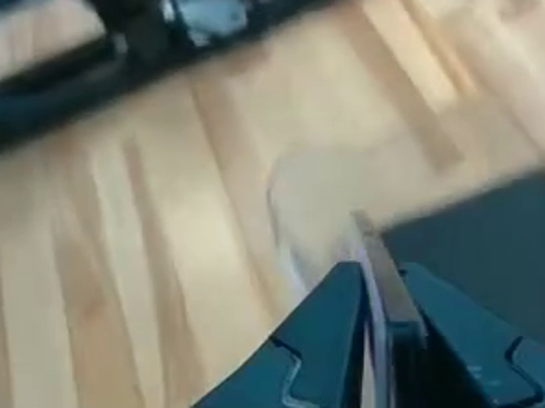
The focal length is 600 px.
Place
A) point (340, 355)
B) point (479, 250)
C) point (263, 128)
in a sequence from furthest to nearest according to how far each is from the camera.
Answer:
point (263, 128), point (479, 250), point (340, 355)

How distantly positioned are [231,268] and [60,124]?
22.2cm

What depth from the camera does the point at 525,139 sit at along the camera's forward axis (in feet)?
1.332

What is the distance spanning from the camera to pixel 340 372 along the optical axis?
6.7cm

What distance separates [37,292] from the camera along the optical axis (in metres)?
0.455

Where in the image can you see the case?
[377,316]

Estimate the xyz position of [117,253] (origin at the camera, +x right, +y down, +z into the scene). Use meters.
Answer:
(-0.112, 0.036, 0.453)

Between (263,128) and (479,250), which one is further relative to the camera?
(263,128)

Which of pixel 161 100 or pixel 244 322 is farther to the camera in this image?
pixel 161 100

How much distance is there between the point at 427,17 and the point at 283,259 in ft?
0.778

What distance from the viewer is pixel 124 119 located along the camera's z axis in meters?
0.518

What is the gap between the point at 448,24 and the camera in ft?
1.559

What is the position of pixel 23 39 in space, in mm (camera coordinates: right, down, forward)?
(-235, -157, 593)

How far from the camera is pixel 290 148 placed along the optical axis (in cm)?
45.8

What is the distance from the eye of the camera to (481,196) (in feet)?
1.273

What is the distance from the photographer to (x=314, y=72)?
19.19 inches

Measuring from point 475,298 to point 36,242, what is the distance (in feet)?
1.075

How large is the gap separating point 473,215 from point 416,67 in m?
0.142
